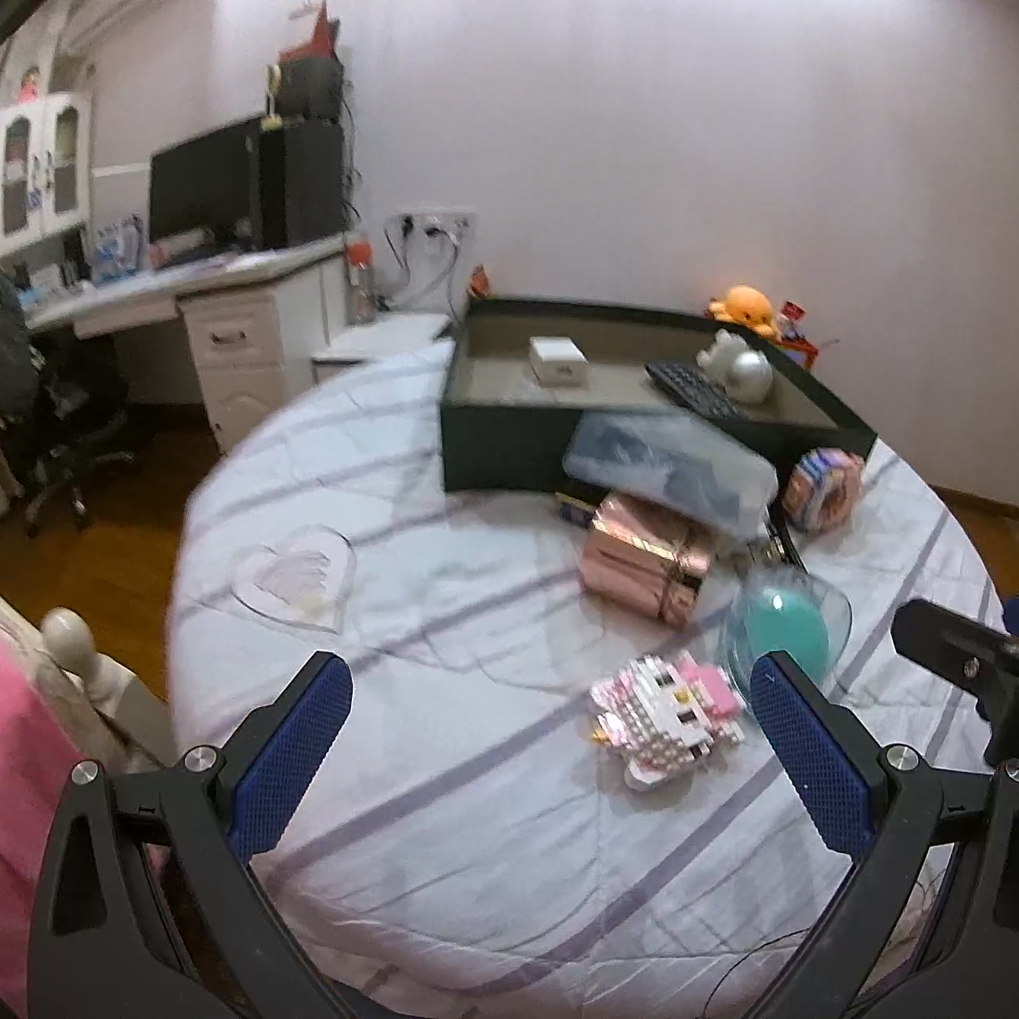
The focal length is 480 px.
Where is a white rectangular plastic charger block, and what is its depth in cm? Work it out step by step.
Pixel: (560, 362)
Edges: (531, 361), (586, 361)
Size in the image = 586 - 531 = 55 px
Real size: about 4.6 cm
Distance = focal length * real size / size in the image = 480 * 4.6 / 55 = 40.1 cm
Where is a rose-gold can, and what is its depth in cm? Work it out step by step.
Pixel: (647, 556)
Edges: (588, 534), (702, 580)
Size in the image = sqrt((702 - 588)^2 + (580 - 534)^2) = 123 px
Real size: about 5.1 cm
Distance = focal length * real size / size in the image = 480 * 5.1 / 123 = 19.9 cm
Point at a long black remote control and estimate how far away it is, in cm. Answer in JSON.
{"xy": [677, 380], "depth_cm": 37.5}
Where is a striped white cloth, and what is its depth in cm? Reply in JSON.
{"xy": [464, 861], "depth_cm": 12.0}
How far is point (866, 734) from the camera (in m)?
0.07
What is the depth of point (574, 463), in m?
0.23
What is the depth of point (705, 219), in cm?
119.9
